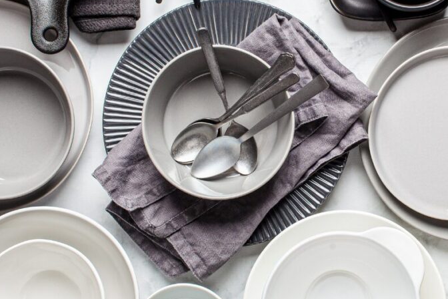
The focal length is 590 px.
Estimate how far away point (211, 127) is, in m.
0.799
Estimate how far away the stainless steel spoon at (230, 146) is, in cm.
78.0
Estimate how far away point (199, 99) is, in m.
0.795
